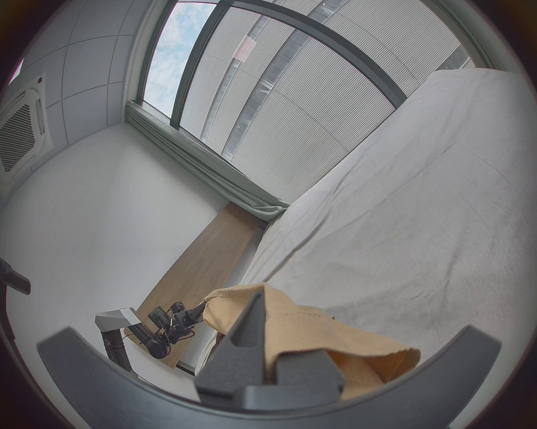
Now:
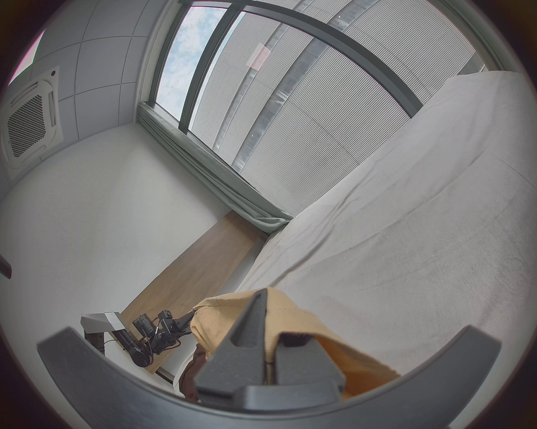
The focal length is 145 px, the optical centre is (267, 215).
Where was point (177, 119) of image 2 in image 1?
[167, 116]
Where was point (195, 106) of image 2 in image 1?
[186, 102]
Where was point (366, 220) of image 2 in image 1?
[358, 201]
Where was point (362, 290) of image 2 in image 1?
[361, 252]
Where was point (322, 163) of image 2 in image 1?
[314, 152]
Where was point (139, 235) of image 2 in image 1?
[143, 233]
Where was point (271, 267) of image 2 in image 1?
[276, 250]
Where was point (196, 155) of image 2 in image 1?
[191, 151]
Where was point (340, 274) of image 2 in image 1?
[342, 244]
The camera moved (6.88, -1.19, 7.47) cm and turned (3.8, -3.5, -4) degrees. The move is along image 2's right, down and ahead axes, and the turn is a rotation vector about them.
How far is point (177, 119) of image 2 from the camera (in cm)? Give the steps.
Match in image 1: (167, 116)
Lens distortion: too large to triangulate
Depth by eye ≈ 143.5 cm
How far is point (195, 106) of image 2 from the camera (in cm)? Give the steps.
Match in image 1: (186, 102)
Lens distortion: too large to triangulate
Depth by eye ≈ 121.7 cm
